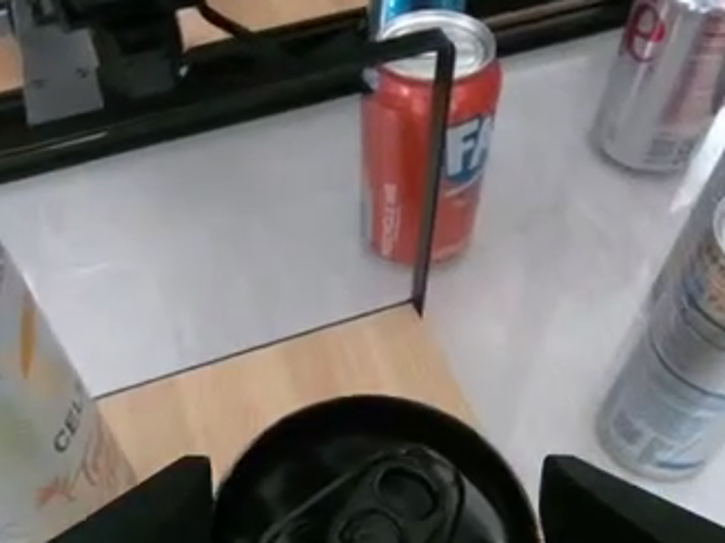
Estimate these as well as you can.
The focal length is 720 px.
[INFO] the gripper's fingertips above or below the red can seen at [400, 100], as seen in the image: below
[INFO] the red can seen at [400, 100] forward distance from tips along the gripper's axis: 249 mm
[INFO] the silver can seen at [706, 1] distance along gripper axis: 302 mm
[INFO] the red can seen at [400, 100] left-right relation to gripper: right
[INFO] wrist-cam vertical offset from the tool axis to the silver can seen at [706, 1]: 104 mm up
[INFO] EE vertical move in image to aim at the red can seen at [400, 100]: up
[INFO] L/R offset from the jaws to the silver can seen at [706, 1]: 190 mm to the right
